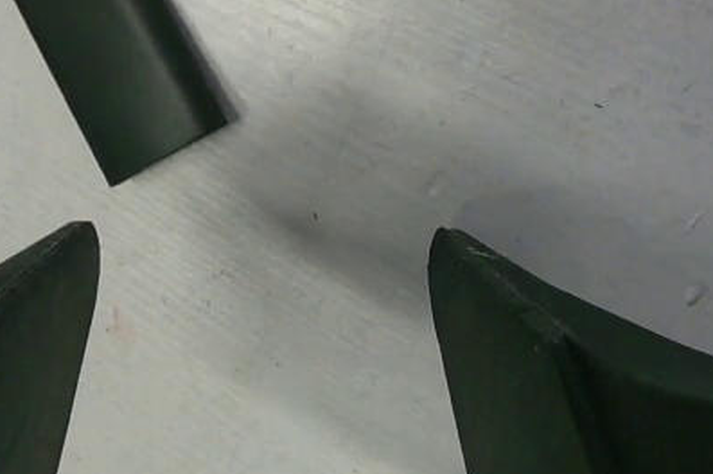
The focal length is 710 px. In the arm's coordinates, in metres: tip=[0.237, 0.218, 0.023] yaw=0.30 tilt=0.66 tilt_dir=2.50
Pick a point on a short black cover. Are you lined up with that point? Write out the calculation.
Short black cover: pixel (132, 76)
Spot straight below the gripper: (298, 205)
Error right in the picture ≈ -0.038 m
Error up in the picture ≈ 0.029 m
Picture right, in the arm's axes = (cos(yaw), sin(yaw)) = (cos(0.30), sin(0.30)) = (0.955, 0.296)
Picture up, in the arm's axes = (-sin(yaw), cos(yaw)) = (-0.296, 0.955)
Move = error right * picture right + error up * picture up = -0.038 * (0.955, 0.296) + 0.029 * (-0.296, 0.955) = (-0.045, 0.016) m
New position = tip + move = (0.237, 0.218) + (-0.045, 0.016) = (0.192, 0.234) m
Length of the move = sqrt((-0.045)^2 + 0.016^2) = 0.048 m
Lined up (within 0.02 m)? 0.048 >= 0.02, so no
